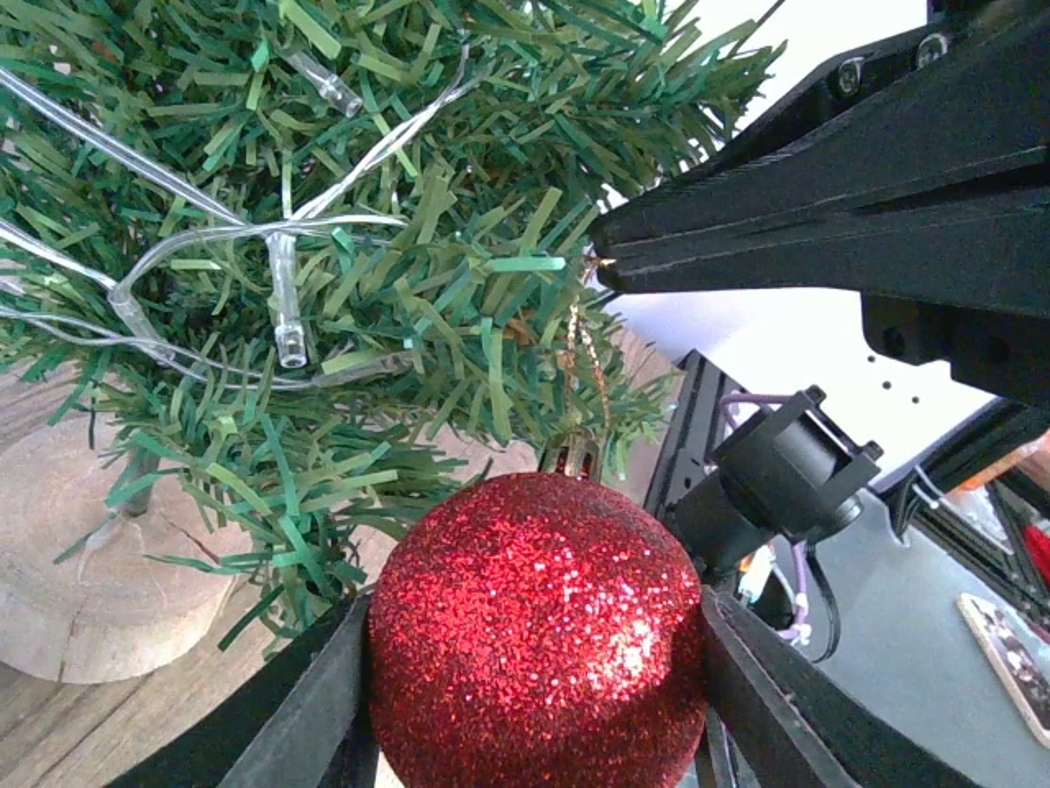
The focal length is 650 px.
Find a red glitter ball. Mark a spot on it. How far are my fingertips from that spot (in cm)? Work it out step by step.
Where the fingertips would meet: pixel (535, 634), depth ≈ 9.5 cm
Red glitter ball: pixel (534, 619), depth ≈ 7.2 cm
Ahead = object depth - fingertip depth = 7.2 - 9.5 = -2.3 cm
Right of the fingertips ≈ 0.0 cm
Down from the fingertips ≈ -1.0 cm
Total distance = √(ahead² + right² + down²) = √((-2.3)² + 0.0² + (-1.0)²) = 2.5 cm
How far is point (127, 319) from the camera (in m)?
0.133
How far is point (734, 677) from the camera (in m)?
0.068
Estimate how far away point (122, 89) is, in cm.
12.7
